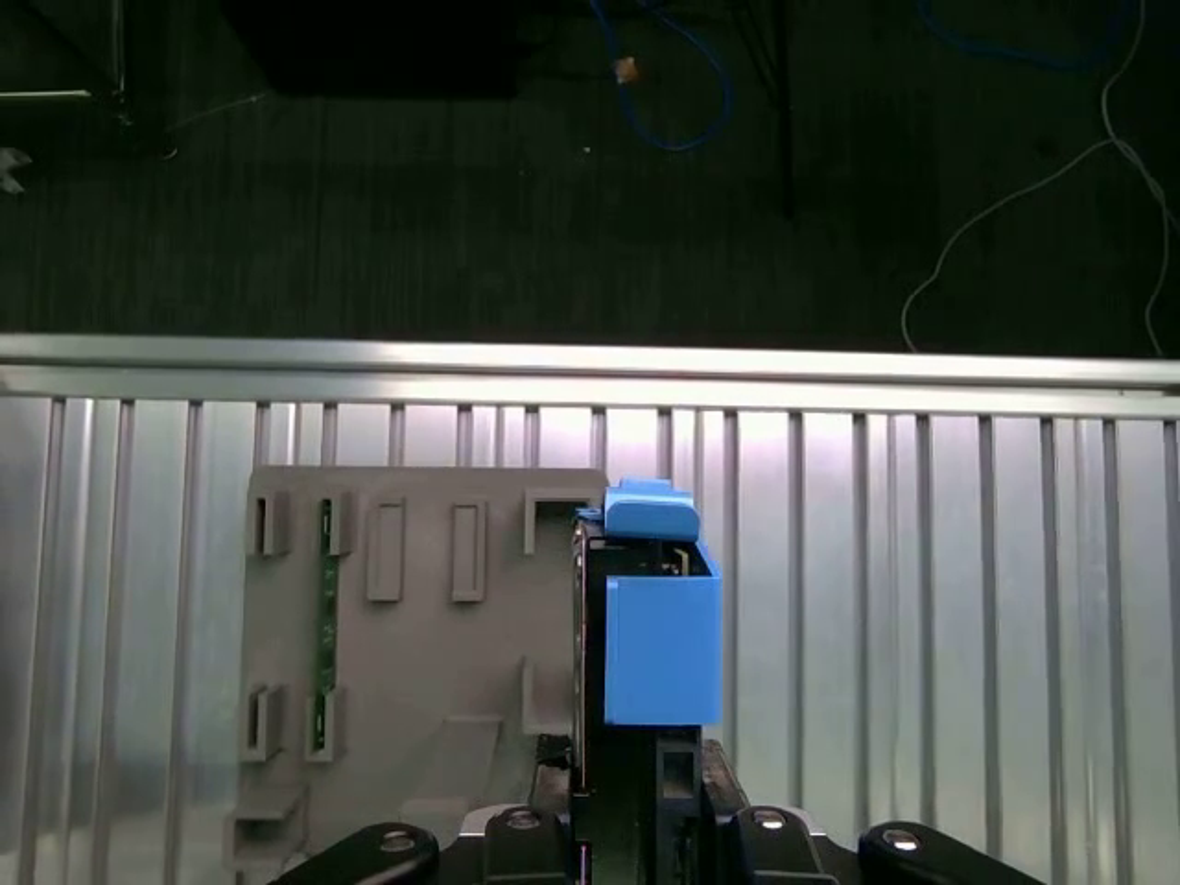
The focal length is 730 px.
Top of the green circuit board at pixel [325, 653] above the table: 3.0 cm.
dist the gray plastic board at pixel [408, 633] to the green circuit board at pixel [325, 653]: 4.5 cm.
